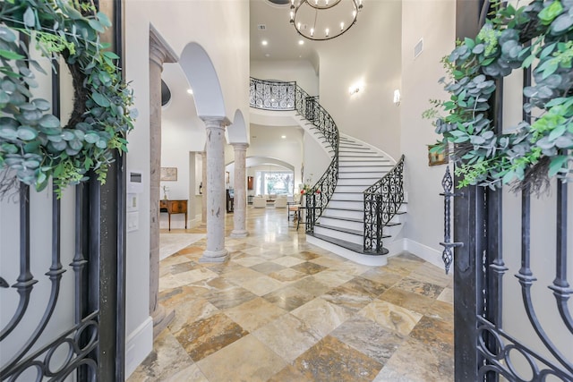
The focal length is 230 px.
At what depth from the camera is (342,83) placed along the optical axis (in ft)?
27.6

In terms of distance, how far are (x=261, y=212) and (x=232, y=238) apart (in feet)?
19.9

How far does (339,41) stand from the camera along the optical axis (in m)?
8.23

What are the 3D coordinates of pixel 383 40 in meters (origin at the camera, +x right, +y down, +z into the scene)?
(2.90, -4.50, 6.90)

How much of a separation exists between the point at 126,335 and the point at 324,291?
1846mm

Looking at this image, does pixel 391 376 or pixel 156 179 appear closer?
pixel 391 376

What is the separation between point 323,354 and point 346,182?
4.53 m

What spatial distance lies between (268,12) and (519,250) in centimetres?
871

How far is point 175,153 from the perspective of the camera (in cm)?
705

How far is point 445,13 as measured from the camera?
3.17 m

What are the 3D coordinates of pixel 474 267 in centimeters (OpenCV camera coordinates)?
(86, 35, 106)

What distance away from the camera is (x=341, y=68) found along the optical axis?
8414 mm

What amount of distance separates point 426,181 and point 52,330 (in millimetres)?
4286

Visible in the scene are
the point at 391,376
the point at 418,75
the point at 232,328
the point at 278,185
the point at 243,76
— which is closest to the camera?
the point at 391,376

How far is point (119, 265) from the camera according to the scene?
4.06ft

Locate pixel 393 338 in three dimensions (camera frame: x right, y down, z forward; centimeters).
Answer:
(82, 113, 177)

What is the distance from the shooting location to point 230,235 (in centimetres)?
562

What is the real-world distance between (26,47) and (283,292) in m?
2.55

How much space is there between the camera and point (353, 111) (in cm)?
805

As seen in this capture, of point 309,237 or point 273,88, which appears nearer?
point 309,237

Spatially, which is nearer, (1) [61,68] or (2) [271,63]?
(1) [61,68]

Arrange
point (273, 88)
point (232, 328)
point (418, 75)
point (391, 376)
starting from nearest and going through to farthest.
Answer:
point (391, 376), point (232, 328), point (418, 75), point (273, 88)

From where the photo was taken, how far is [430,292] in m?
2.54
